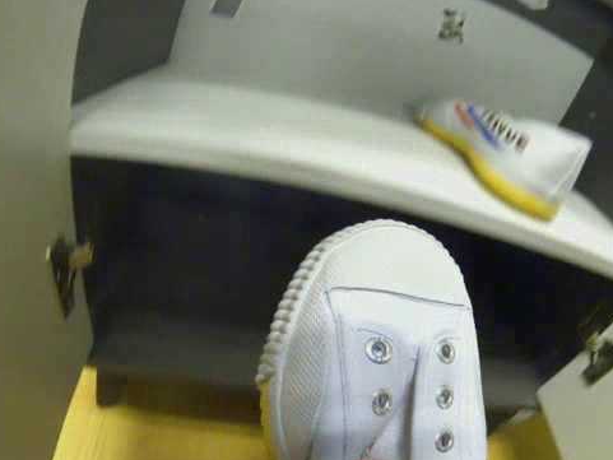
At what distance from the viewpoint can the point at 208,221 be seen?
1.314 feet

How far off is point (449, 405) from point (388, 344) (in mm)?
36

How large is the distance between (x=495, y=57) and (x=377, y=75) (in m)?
0.124

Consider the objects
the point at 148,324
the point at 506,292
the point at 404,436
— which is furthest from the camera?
the point at 506,292

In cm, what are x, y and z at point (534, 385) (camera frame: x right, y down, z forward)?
(22.8, 16.1, 32.9)

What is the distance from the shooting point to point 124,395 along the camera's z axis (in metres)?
0.326

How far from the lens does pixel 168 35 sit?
0.331 m

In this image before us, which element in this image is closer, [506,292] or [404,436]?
[404,436]

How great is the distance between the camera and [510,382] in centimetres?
32.1

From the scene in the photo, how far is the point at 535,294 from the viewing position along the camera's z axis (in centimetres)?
39.4

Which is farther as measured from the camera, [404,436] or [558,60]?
[558,60]

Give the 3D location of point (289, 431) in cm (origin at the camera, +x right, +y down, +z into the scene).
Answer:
(-0.6, 7.4, 11.8)

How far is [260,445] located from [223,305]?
152mm

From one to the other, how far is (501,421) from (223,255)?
1.206ft

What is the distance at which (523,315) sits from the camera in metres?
0.397

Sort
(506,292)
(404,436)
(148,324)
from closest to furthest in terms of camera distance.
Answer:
(404,436), (148,324), (506,292)

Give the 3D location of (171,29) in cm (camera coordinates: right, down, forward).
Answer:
(-12.3, -22.5, 33.2)

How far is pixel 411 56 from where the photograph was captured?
1.177 ft

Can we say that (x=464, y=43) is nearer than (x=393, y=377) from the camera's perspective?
No

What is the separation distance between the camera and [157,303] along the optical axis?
0.305m

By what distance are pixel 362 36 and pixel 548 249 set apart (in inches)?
10.58

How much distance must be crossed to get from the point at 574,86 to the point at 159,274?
0.478 metres

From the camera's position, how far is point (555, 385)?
1.028ft
